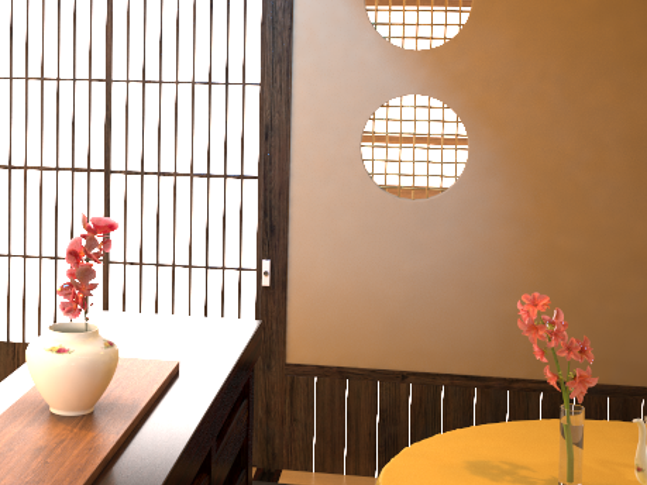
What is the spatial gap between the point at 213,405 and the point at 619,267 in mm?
2672

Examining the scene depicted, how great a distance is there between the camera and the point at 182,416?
262 cm

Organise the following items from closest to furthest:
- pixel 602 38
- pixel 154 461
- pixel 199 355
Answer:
pixel 154 461, pixel 199 355, pixel 602 38

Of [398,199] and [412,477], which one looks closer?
[412,477]

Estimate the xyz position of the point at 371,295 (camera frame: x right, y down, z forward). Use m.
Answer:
(0.19, 0.21, 5.11)

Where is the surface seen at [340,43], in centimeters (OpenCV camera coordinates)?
(7, -79, 497)

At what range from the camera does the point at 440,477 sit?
317cm

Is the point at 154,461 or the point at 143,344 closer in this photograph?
the point at 154,461

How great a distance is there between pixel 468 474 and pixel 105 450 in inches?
46.2

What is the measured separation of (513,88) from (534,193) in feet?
1.38

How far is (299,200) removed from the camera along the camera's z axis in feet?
16.7

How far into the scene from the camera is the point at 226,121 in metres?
5.07

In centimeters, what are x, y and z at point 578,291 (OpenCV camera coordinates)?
(98, 18, 504)

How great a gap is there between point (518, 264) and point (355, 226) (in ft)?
2.11

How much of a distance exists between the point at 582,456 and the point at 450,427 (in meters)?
2.03

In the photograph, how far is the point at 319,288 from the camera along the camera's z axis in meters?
5.13

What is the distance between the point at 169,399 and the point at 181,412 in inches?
3.7

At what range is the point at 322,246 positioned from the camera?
5.10 m

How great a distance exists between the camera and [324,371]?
17.0ft

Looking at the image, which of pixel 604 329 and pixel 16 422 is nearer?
pixel 16 422

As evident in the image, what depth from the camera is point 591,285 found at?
198 inches

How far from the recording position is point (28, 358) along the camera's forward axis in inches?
97.9

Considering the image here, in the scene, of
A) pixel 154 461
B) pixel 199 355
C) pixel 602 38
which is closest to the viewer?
pixel 154 461
